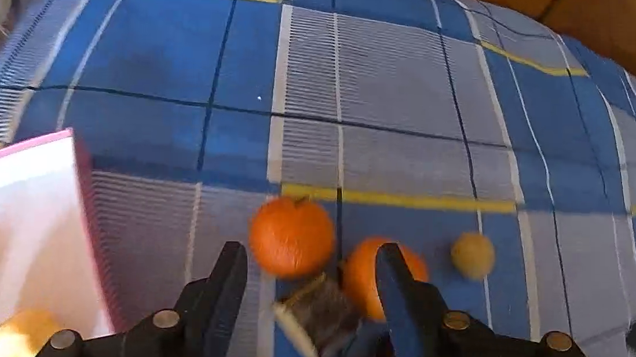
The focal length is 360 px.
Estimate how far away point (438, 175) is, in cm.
22.1
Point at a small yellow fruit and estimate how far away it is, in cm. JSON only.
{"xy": [471, 254], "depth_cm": 18.2}
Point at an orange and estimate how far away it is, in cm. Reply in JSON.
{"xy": [291, 235], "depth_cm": 15.2}
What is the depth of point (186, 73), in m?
0.22
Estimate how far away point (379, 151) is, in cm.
22.0
